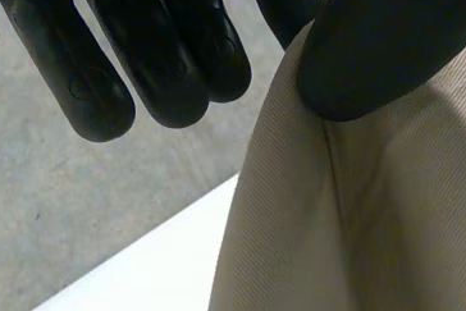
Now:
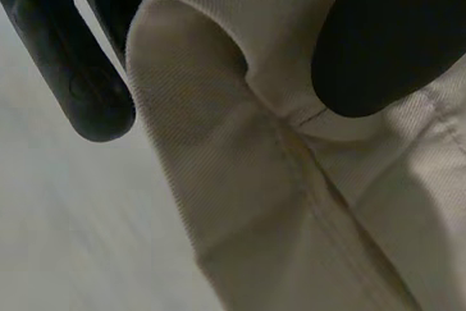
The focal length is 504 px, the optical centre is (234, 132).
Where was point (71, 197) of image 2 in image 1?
out of view
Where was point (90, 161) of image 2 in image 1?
out of view
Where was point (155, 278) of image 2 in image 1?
[7, 174]
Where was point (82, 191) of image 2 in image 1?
out of view
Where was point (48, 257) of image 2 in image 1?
out of view
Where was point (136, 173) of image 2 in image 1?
out of view
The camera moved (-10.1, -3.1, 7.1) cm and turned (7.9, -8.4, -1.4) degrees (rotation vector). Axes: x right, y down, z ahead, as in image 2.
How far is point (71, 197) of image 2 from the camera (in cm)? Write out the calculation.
Same point in image 1: out of view, so can't triangulate
Estimated depth ≈ 54.6 cm
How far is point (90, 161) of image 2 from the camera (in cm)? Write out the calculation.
Same point in image 1: out of view, so can't triangulate
Estimated depth ≈ 55.3 cm
